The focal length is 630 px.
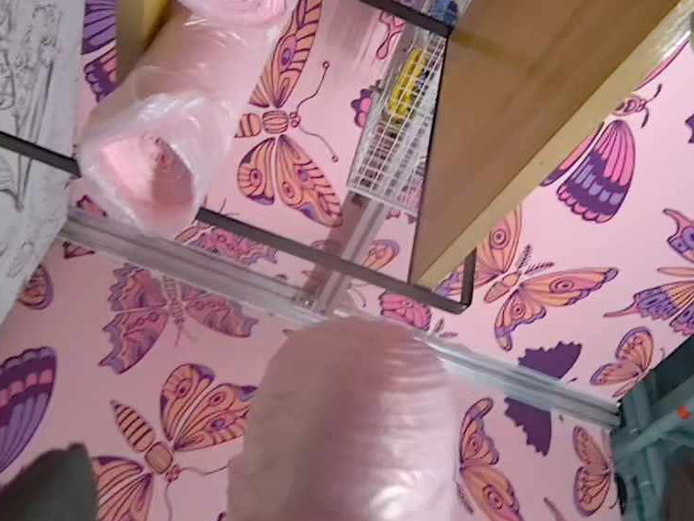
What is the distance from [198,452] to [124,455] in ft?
0.292

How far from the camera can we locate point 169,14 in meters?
0.252

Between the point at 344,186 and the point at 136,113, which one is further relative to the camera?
the point at 344,186

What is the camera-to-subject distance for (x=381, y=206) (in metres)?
0.844

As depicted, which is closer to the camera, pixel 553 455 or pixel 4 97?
pixel 4 97

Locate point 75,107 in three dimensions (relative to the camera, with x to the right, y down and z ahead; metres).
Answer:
(-0.339, -0.185, 0.795)

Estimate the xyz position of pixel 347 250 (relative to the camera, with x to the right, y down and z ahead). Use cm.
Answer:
(0.3, -2.0, 91.2)

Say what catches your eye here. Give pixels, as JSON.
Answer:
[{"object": "pink roll", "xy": [342, 505]}]

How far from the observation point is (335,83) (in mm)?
751

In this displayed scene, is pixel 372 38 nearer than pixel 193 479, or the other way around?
pixel 372 38

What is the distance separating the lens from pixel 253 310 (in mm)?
1030

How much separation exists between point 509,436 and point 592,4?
3.065 feet

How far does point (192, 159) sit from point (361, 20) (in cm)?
50.3

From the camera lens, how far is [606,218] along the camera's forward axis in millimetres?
856

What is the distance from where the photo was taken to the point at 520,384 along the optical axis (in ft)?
3.662

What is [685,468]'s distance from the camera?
0.107 meters

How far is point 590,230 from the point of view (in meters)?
0.872

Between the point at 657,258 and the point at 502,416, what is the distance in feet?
1.183
